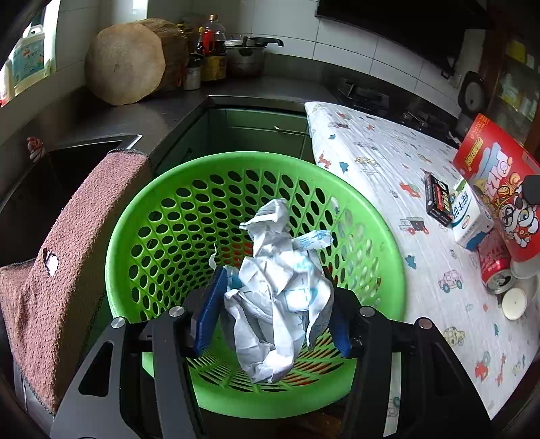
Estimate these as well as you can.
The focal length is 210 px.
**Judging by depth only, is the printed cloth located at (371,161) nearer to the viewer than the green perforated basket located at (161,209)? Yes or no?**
No.

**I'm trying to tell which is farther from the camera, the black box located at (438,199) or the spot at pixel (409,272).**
I think the black box located at (438,199).

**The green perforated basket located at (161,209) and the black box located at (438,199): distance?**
My estimate is 37.8 centimetres.

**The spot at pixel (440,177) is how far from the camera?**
Around 33.5 centimetres.

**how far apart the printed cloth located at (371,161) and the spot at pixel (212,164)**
That's roughly 25.2 centimetres.

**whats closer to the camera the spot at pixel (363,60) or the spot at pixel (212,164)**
That's the spot at pixel (212,164).

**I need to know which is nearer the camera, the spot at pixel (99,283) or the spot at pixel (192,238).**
The spot at pixel (99,283) is the nearer one.

